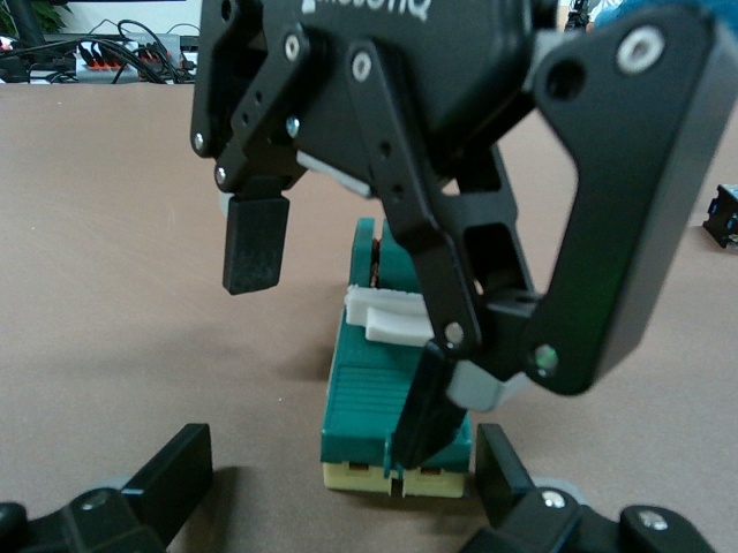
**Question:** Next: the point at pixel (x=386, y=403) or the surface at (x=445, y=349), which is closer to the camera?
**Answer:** the surface at (x=445, y=349)

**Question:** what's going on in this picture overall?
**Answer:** a black robot gripper is reaching over a teal and cream device with a white piece on top, sitting on a brownish table. the tips of another gripper poke in from the bottom edge. there's a tangle of cables in the background at the top left.

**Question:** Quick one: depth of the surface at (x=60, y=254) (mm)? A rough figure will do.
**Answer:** 261 millimeters

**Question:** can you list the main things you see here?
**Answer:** black robot grippers, a teal and cream device with a white piece, cables, a brownish tabletop

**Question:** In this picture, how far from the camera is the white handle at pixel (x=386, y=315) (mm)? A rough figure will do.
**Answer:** 141 millimeters

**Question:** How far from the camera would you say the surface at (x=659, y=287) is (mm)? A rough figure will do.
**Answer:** 80 millimeters

